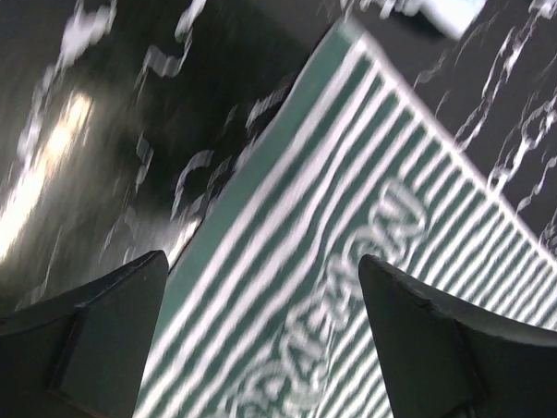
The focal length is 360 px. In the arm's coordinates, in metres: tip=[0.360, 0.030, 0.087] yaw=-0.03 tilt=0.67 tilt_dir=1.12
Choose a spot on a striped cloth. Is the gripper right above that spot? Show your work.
Striped cloth: at (262, 351)
Where the gripper would land: (224, 218)
Gap right in the image ≈ 0.026 m
Gap up in the image ≈ -0.101 m
Image right, in the arm's axes = (cos(yaw), sin(yaw)) = (cos(-0.03), sin(-0.03)) = (1.000, -0.030)
Image up, in the arm's axes = (-sin(yaw), cos(yaw)) = (0.030, 1.000)
Move = gap right · image right + gap up · image up = 0.026 · (1.000, -0.030) + (-0.101) · (0.030, 1.000) = (0.023, -0.102) m
Goal = tip + move = (0.360, 0.030) + (0.023, -0.102) = (0.383, -0.072) m
Length of the move = √(0.023² + (-0.102)²) = 0.105 m
Lined up (within 0.02 m)? 0.105 ≥ 0.02, so no
